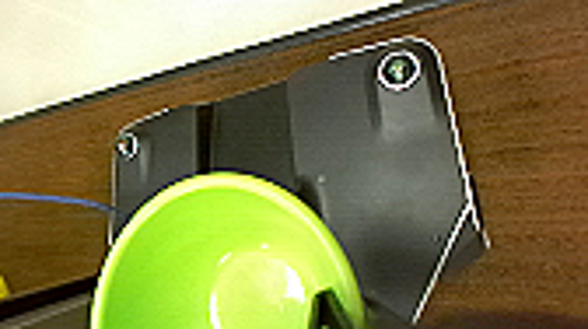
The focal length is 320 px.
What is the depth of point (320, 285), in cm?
16.1
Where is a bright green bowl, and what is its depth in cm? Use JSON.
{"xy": [225, 257], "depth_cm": 18.2}
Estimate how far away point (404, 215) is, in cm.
41.7
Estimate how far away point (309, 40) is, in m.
0.79
